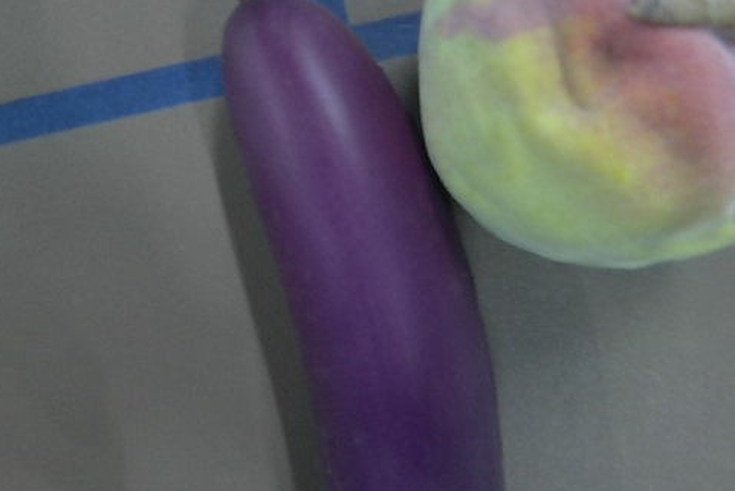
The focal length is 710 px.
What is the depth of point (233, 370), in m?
0.177
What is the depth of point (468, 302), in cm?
15.2
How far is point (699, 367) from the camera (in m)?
0.182
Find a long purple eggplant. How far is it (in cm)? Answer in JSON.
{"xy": [352, 205], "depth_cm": 14.2}
